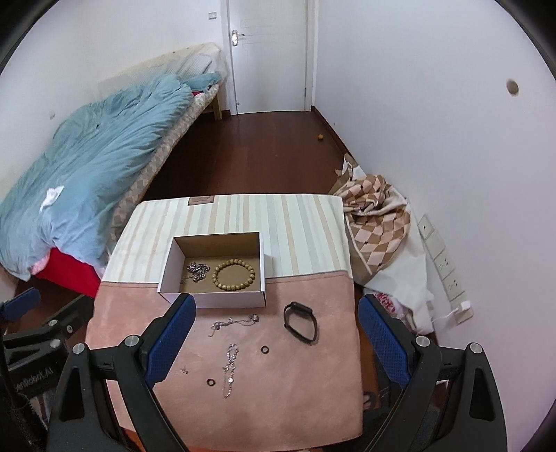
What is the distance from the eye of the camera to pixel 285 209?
52.6 centimetres

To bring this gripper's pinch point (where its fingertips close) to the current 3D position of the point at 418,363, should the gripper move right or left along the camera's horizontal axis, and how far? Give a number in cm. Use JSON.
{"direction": "right", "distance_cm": 5.0}

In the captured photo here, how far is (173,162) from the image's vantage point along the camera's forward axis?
1534 millimetres

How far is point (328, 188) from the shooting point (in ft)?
4.221

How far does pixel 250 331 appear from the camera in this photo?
1.127 feet

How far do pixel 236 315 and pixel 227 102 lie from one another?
241.2 cm

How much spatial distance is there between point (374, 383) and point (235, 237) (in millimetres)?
730

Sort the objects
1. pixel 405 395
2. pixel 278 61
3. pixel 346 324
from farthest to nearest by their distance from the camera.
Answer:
pixel 278 61, pixel 346 324, pixel 405 395

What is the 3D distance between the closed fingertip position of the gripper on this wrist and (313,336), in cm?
25.5

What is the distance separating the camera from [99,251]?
0.446 m

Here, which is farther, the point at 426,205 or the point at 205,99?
the point at 205,99

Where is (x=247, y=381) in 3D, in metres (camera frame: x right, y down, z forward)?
(-0.047, 0.234, 0.287)

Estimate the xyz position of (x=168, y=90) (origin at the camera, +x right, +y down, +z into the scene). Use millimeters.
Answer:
(-759, -1030, 1107)

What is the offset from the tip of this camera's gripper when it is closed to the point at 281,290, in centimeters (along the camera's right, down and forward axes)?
(0.8, 6.3, 26.4)

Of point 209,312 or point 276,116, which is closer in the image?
point 209,312

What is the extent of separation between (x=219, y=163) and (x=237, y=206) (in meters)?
1.092

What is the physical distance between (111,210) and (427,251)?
1.124m

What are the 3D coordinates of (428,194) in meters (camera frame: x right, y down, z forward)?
(0.591, -0.162, 0.668)

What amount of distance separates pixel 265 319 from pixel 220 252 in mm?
164

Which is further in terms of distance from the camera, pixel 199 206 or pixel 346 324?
pixel 199 206

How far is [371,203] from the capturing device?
31.78 inches

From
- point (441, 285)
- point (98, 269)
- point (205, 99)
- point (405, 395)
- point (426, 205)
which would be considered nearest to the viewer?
point (405, 395)

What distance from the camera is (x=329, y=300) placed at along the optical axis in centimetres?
37.7

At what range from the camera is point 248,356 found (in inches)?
12.39

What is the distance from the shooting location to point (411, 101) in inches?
24.70

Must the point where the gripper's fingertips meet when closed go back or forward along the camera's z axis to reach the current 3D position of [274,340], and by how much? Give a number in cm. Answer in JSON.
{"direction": "forward", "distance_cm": 20.4}

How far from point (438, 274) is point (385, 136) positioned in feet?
2.335
